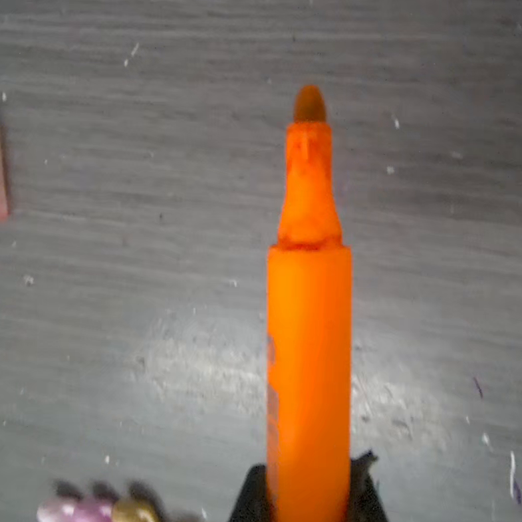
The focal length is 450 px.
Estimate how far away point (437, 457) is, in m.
0.169
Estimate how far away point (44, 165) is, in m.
0.179
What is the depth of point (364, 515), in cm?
7.3
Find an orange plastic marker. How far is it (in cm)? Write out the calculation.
Pixel: (310, 259)
Opposite edges: (268, 356), (350, 356)
Span in the image = 350 - 268 = 82 px
Real span ~ 1.3 cm
Distance = focal length * real span / span in the image = 450 * 1.3 / 82 = 7.1 cm
